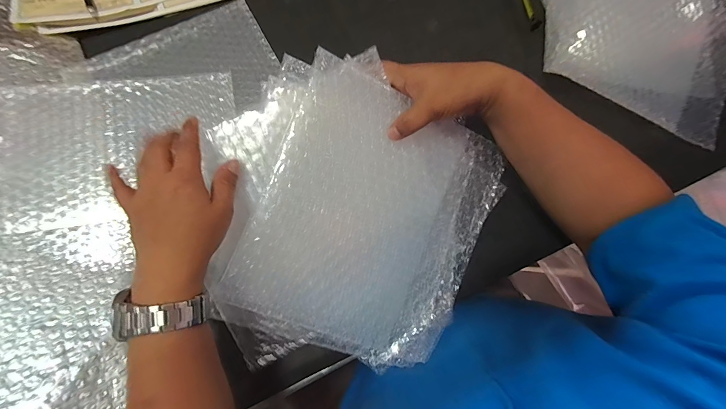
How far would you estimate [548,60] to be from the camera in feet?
1.35

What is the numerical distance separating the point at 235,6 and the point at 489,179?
41.3 cm

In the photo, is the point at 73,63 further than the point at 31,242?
Yes

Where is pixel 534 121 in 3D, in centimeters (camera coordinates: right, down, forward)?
(15.7, -7.6, 30.0)

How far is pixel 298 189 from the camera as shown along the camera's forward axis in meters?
0.31

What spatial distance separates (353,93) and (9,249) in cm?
39.1

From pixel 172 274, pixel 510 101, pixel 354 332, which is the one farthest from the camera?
pixel 354 332

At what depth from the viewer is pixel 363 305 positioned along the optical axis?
33.3 cm

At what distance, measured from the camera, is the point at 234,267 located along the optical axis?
30.6cm

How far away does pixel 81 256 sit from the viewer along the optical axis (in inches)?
14.02

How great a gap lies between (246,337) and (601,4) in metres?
0.58

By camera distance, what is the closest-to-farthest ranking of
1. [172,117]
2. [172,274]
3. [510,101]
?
[172,274] < [510,101] < [172,117]

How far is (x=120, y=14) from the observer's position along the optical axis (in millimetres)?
451

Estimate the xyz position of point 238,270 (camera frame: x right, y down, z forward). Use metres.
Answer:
(-0.117, 0.062, 0.307)

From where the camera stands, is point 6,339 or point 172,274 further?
point 6,339

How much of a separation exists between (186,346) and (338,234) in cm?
15.3

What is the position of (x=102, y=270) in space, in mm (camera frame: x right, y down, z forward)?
(-286, 72, 359)

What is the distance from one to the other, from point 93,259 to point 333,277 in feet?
0.89

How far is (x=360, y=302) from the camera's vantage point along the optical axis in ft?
1.09

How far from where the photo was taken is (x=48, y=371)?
31.3 cm

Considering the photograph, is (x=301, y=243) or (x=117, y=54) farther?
(x=117, y=54)

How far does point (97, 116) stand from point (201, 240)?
0.25 metres

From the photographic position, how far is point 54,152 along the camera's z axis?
0.37 meters
